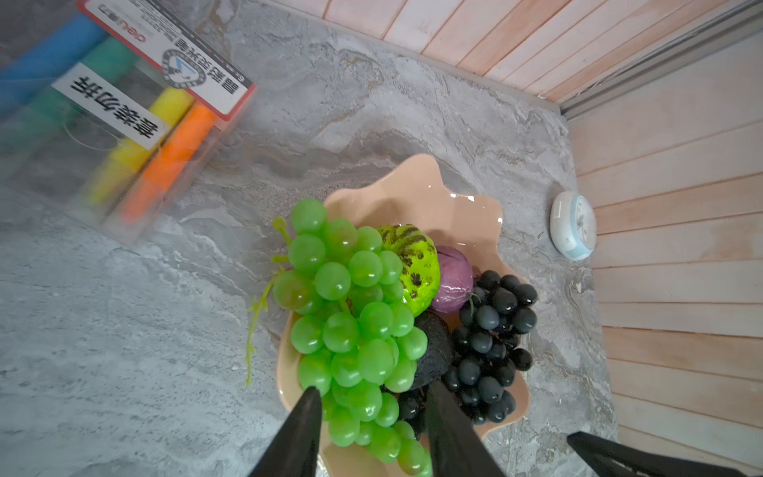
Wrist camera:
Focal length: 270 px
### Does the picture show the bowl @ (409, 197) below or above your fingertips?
Above

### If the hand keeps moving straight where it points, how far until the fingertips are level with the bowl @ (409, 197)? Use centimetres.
16.8 cm

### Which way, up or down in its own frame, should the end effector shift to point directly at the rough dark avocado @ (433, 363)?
Down

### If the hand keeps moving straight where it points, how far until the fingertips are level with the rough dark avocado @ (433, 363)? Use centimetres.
9.0 cm

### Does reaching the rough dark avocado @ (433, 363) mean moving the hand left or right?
Right

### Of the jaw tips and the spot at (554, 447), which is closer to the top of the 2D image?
The jaw tips

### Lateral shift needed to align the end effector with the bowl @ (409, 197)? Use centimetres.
3.4 cm right

